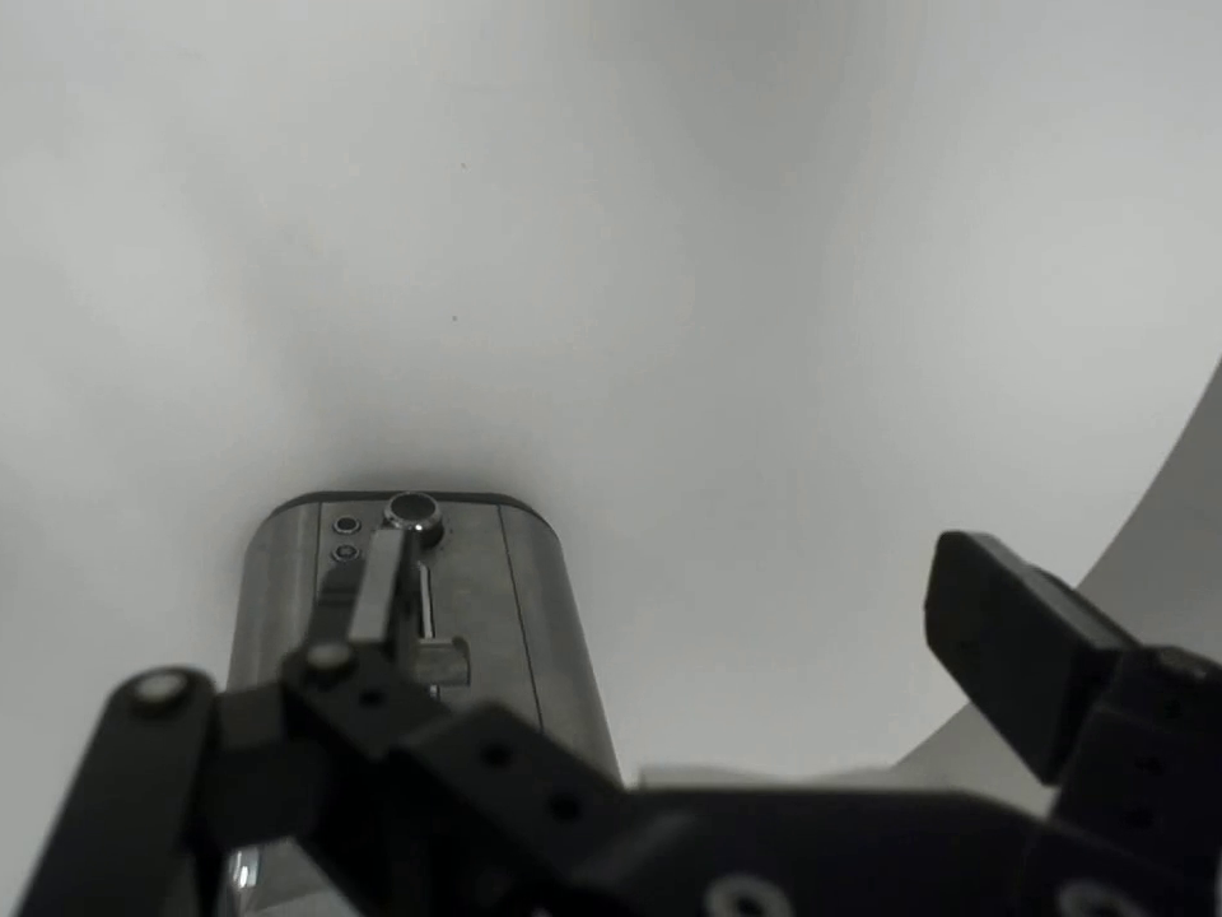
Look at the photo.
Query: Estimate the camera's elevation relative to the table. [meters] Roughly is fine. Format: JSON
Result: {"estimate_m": 0.38}
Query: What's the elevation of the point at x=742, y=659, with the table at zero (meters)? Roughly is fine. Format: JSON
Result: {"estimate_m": 0.00}
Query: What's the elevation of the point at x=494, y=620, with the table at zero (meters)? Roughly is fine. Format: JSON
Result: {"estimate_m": 0.11}
